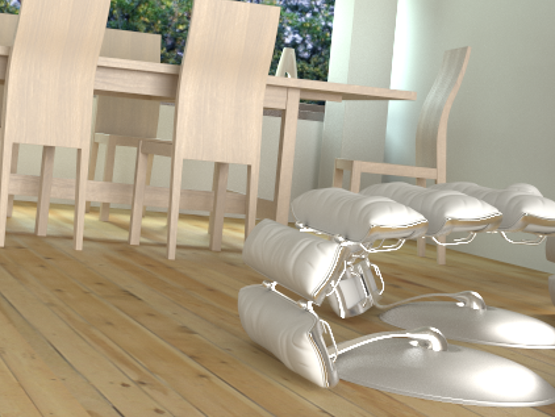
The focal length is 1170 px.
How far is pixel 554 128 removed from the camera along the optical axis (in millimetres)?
5785

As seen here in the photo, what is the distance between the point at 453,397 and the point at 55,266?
5.84 feet

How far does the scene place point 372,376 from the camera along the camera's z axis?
2.56m

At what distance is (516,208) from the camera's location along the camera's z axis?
252cm

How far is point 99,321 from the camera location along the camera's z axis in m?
2.93

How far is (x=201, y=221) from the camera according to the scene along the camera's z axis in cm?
657

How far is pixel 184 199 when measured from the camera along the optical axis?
209 inches

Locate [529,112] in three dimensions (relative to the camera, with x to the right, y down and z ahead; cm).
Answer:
(124, -48, 598)

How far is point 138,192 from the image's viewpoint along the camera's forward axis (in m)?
4.87

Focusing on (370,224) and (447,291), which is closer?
(370,224)

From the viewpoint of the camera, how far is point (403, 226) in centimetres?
241

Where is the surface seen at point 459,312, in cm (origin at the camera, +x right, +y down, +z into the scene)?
(51, 29, 347)

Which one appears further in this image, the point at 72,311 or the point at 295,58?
the point at 295,58

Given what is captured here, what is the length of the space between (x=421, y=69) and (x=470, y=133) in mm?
685

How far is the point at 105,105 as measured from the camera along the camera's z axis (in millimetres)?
6224

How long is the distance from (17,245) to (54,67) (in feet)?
2.26

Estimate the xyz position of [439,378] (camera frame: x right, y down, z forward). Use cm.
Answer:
(33, 35, 254)

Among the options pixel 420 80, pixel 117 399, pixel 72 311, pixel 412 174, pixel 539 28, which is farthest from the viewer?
pixel 420 80

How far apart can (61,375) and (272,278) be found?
61 centimetres

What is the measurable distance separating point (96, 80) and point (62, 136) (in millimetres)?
372

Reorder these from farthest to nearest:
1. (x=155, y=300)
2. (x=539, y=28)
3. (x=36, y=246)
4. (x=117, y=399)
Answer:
(x=539, y=28) → (x=36, y=246) → (x=155, y=300) → (x=117, y=399)

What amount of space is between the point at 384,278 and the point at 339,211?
7.05 ft

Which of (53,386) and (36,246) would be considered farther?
(36,246)
